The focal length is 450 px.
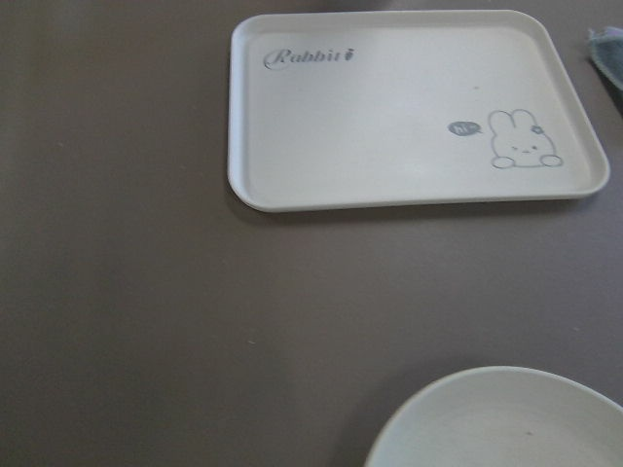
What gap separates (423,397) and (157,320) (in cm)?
18.5

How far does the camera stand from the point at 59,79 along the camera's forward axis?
42.7 cm

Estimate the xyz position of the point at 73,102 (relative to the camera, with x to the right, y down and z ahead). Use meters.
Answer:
(-0.218, -0.122, 0.413)

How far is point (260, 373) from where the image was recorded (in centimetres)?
30.2

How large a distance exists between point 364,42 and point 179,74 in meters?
0.185

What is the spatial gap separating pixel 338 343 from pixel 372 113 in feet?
0.702

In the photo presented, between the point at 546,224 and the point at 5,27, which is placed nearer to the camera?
the point at 546,224

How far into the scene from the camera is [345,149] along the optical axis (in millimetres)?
390

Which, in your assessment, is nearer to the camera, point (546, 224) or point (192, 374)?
point (192, 374)

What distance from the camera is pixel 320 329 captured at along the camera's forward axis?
0.316 metres

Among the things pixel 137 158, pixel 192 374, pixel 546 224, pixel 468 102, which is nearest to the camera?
pixel 192 374

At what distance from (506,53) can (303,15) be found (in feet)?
0.681

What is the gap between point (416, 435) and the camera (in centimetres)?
27.2

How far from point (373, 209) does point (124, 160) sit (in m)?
0.214

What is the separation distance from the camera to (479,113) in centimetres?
41.2

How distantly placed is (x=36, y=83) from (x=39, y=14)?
0.339ft

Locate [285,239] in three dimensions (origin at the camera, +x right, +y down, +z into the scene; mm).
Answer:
(-20, 3, 349)

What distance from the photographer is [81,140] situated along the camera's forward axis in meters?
0.393

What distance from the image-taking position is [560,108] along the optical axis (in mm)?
415

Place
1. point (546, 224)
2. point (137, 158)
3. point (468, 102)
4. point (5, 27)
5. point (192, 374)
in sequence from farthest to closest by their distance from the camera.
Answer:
point (5, 27) > point (468, 102) > point (137, 158) > point (546, 224) > point (192, 374)

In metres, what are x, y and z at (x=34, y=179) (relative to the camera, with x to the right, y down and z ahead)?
(-0.229, -0.047, 0.373)

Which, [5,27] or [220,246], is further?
[5,27]

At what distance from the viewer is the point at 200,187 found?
371 millimetres
